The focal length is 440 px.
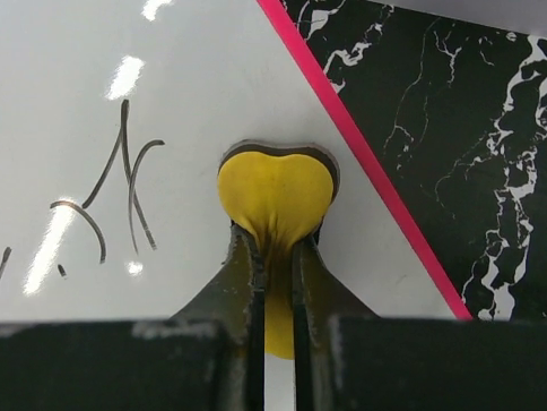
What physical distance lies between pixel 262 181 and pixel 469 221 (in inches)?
7.24

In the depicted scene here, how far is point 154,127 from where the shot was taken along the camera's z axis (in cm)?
13.7

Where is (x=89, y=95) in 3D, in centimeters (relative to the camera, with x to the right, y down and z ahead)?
(-5.4, -3.2, 13.0)

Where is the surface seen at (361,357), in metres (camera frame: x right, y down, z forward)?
(0.007, 0.011, 0.034)

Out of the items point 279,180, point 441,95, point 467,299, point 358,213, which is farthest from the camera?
point 441,95

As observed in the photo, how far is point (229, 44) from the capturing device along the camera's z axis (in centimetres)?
12.7

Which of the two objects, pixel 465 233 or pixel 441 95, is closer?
pixel 465 233

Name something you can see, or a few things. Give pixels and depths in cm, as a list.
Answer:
- yellow eraser (274, 196): 12.7 cm

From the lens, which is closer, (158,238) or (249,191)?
(249,191)

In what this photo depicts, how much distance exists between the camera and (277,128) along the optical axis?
0.452 ft

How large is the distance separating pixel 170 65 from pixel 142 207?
1.91 inches

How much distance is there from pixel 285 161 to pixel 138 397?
0.317ft

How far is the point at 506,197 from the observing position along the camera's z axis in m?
0.261

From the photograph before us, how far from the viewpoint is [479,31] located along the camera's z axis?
292mm

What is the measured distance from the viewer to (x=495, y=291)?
9.87 inches

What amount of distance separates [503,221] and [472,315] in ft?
0.191

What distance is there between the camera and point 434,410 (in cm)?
3.1

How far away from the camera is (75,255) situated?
156 millimetres
